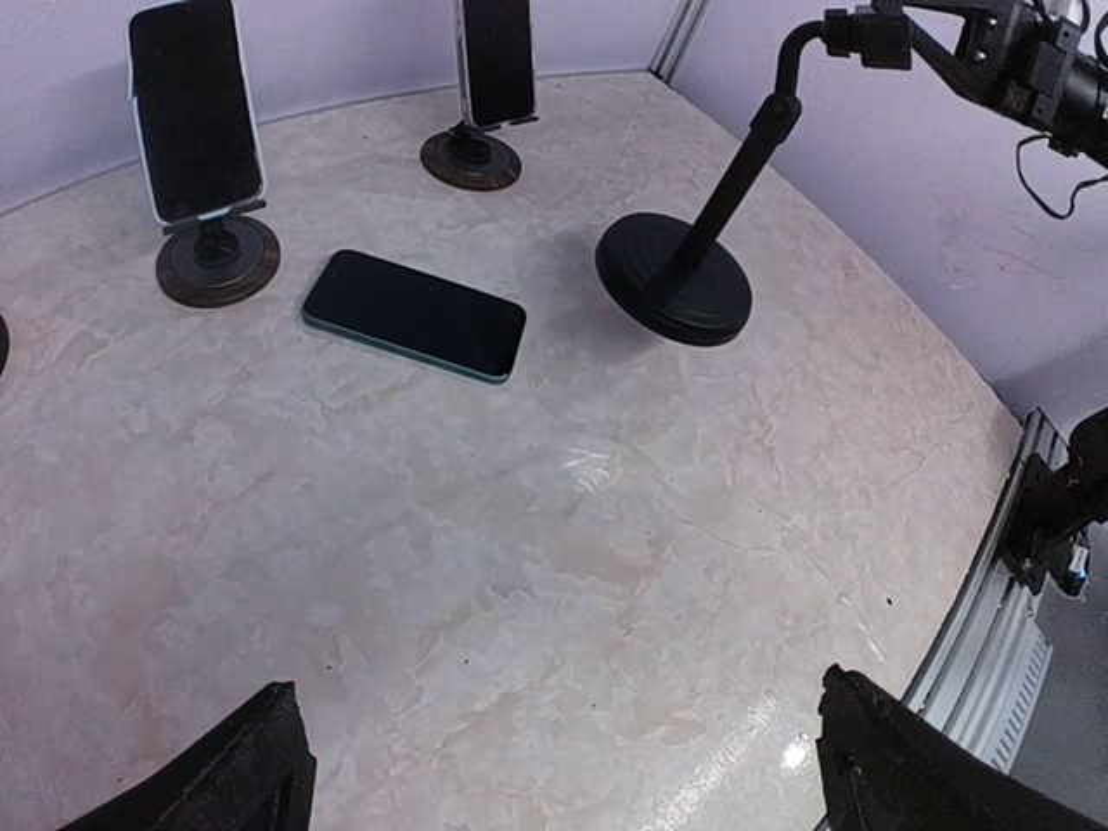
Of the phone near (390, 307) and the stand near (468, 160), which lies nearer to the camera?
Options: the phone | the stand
the phone
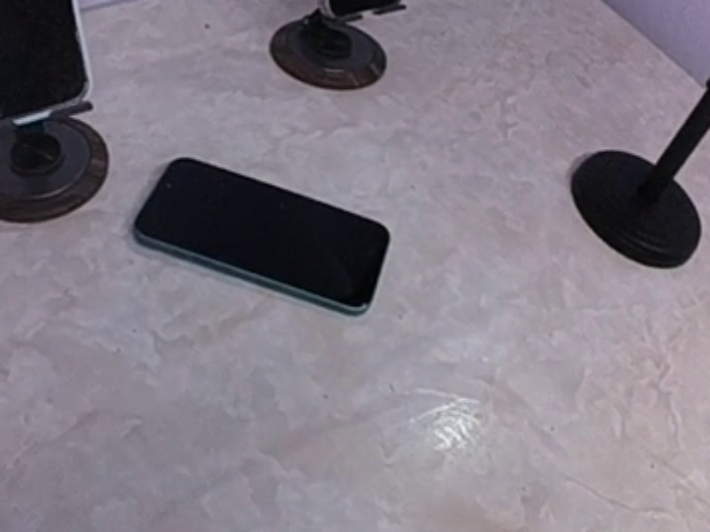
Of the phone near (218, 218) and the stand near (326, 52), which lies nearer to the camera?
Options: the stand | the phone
the phone
